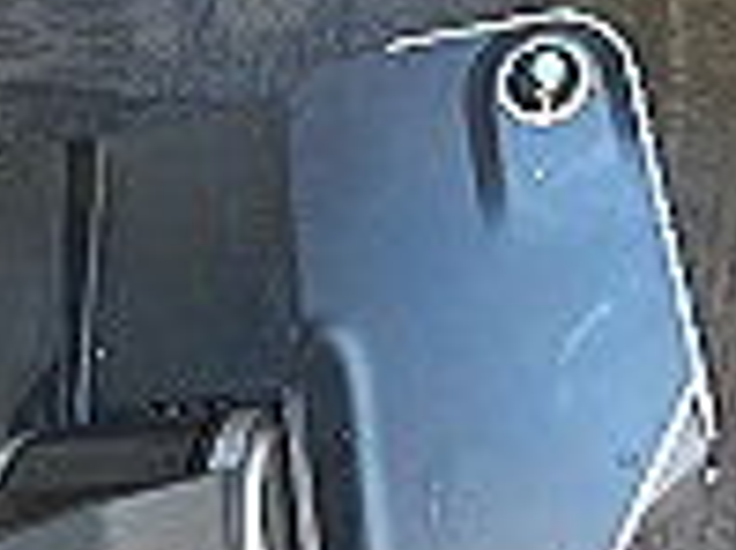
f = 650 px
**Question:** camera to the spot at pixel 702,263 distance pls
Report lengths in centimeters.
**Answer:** It's roughly 68.2 cm from the lens.

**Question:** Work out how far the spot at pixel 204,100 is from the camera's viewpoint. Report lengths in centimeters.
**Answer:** It's about 79.1 cm away.

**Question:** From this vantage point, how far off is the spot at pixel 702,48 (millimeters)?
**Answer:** Depth: 699 mm.

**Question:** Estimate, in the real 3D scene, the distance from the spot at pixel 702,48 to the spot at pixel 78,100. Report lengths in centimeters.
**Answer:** My estimate is 73.0 cm.

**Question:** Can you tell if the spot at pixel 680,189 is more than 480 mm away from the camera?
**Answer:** yes

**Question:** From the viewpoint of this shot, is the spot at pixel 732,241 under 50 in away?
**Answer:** yes

